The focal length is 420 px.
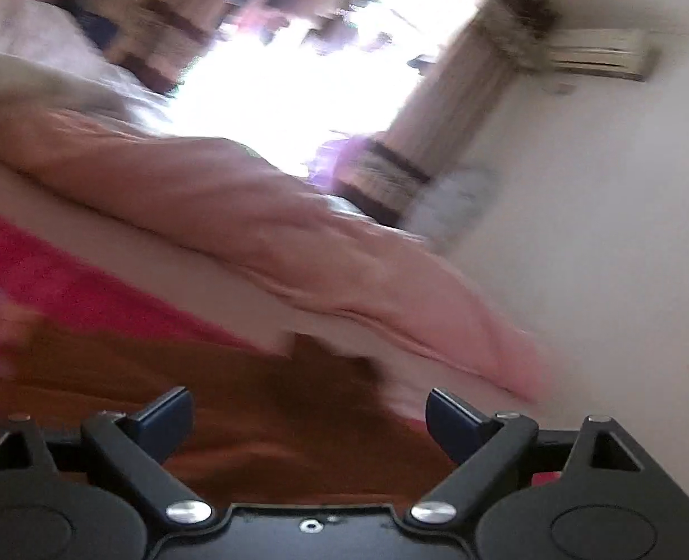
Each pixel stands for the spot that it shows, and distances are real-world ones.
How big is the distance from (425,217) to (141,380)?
2309mm

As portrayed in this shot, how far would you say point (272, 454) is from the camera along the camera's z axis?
0.278m

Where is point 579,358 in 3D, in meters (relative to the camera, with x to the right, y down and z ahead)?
(0.950, 0.306, 1.450)

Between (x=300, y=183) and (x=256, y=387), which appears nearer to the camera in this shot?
(x=256, y=387)

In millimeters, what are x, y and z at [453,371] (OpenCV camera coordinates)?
(218, 180, 790)

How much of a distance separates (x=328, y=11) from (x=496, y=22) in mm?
1104

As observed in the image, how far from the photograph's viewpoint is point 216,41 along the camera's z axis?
1.855m

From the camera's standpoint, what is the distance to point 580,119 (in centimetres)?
193.1

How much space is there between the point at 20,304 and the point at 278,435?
241 millimetres

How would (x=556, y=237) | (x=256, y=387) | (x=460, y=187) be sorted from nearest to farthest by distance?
(x=256, y=387) → (x=556, y=237) → (x=460, y=187)

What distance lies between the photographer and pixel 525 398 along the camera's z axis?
915mm

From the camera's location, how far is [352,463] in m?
0.334

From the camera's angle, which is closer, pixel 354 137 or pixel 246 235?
pixel 246 235

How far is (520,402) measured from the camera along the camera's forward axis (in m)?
0.870

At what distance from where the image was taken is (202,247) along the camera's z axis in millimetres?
616

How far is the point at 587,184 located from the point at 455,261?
0.922m

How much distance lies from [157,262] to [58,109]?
31.0cm

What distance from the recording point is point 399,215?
251.5 cm

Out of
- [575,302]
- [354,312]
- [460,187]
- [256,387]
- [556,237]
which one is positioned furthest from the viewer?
[460,187]

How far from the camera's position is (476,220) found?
2383 millimetres

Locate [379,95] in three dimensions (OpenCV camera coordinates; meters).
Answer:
(0.251, -1.240, 2.599)

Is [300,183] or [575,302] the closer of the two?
[300,183]

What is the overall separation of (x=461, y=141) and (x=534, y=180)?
1.807 ft
